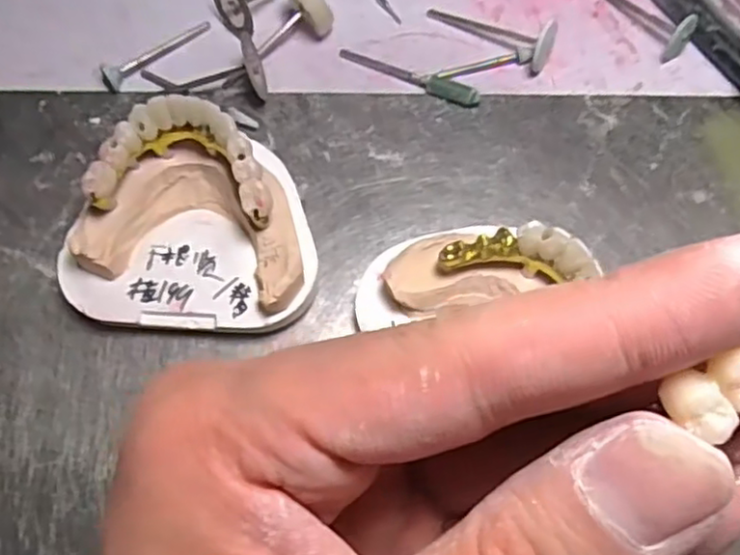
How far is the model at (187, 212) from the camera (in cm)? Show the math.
Edge pixels: (57, 258), (318, 258)
Real size ≈ 8.1 cm
Size in pixels = 318 − 57 = 261 px
Focal length ≈ 670 px
Depth = focal length × real size / size in pixels = 670 × 8.1 / 261 = 20.8 cm
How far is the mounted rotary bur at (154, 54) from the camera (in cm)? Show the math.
Edge pixels: (100, 73), (210, 25)
Real size ≈ 4.3 cm
Size in pixels = √((210 − 100)² + (73 − 25)²) = 120 px
Depth = focal length × real size / size in pixels = 670 × 4.3 / 120 = 24.0 cm
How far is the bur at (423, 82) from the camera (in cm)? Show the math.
Edge pixels: (340, 49), (479, 102)
Real size ≈ 5.3 cm
Size in pixels = √((479 − 340)² + (102 − 49)²) = 149 px
Depth = focal length × real size / size in pixels = 670 × 5.3 / 149 = 23.8 cm
